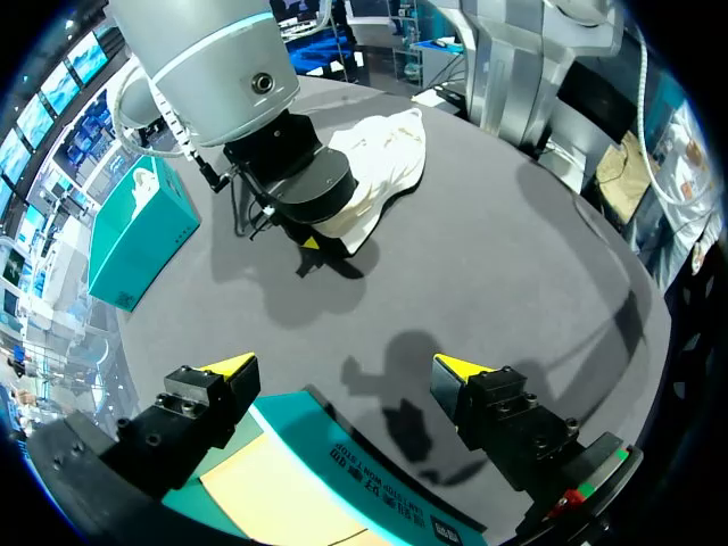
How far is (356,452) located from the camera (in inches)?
8.68

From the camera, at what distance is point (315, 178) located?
176 millimetres

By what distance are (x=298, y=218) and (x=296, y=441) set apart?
184 mm

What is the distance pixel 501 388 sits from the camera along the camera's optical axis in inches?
2.56

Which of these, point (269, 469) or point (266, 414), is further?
point (269, 469)

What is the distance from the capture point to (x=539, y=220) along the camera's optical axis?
0.326 meters

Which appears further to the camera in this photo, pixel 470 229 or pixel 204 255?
pixel 204 255

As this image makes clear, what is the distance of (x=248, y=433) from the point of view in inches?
9.10

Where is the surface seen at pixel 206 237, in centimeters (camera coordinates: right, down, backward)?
(-30.8, -7.2, -42.2)

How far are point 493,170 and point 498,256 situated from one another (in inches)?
7.53

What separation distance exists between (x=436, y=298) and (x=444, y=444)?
19.8 cm

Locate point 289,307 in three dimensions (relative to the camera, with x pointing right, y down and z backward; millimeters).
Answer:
(-97, 51, -336)

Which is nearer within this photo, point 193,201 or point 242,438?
point 242,438

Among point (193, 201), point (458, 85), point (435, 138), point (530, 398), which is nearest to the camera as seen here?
point (530, 398)

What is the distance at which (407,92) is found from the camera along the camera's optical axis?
1.781m

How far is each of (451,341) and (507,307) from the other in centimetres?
9.8

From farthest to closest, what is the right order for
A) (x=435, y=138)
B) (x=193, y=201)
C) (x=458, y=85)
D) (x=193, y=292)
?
(x=458, y=85) > (x=193, y=201) > (x=435, y=138) > (x=193, y=292)

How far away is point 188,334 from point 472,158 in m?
0.629

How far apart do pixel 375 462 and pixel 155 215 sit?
21.55 inches

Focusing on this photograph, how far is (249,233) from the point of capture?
0.403 m

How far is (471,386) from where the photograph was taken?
7.4 centimetres

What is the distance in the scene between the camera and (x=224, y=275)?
14.84 inches

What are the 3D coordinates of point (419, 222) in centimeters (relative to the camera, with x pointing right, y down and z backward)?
(9.7, -7.7, -35.8)
